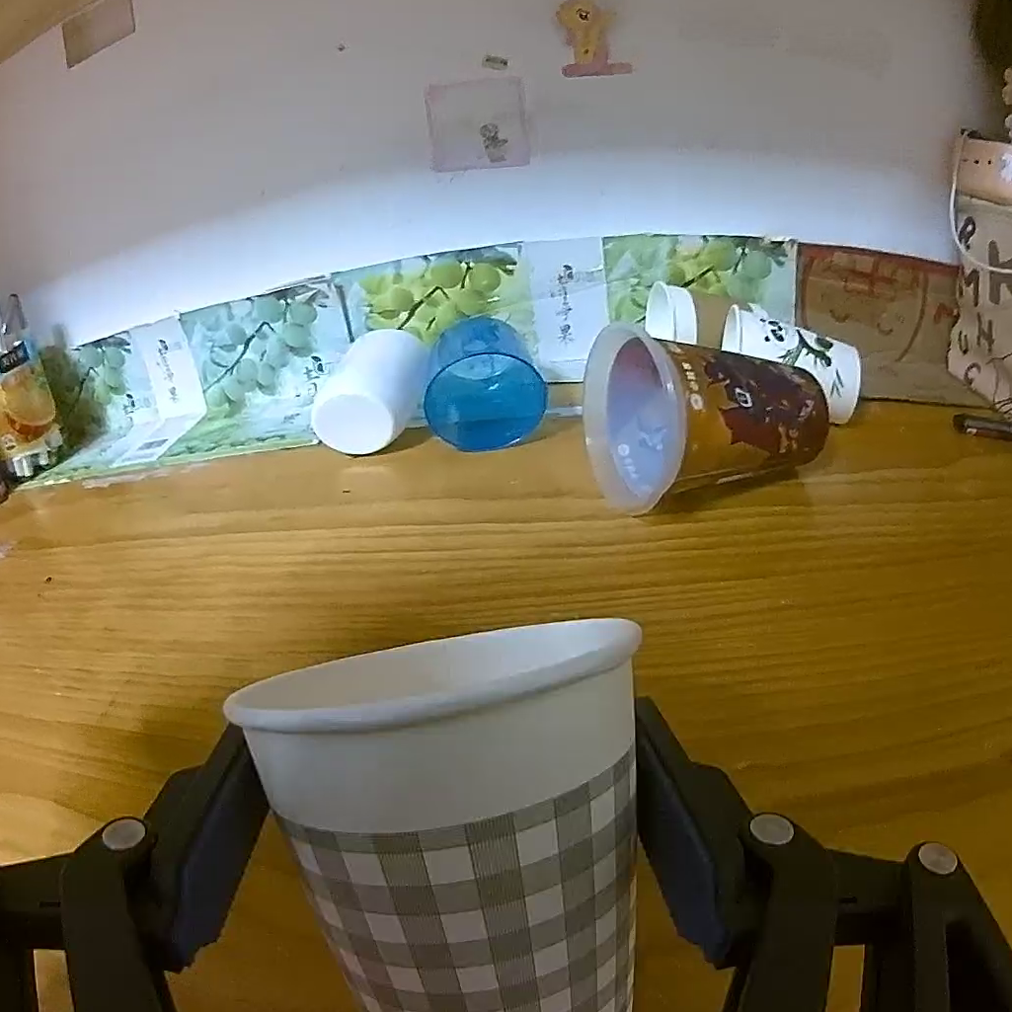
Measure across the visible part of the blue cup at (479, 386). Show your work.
Real size ≈ 7.0 cm
Opposite edges: (426, 418), (530, 358)
Apparent size = sqrt((530 - 426)^2 + (418 - 358)^2) = 120 px
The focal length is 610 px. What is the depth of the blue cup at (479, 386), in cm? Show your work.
Distance = focal length * real size / apparent size = 610 * 7.0 / 120 = 35.6 cm
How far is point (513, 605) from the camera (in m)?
0.245
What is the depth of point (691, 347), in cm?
25.4
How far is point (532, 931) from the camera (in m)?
0.073
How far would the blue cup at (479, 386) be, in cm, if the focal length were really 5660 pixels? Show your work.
Distance = focal length * real size / apparent size = 5660 * 7.0 / 120 = 330.2 cm
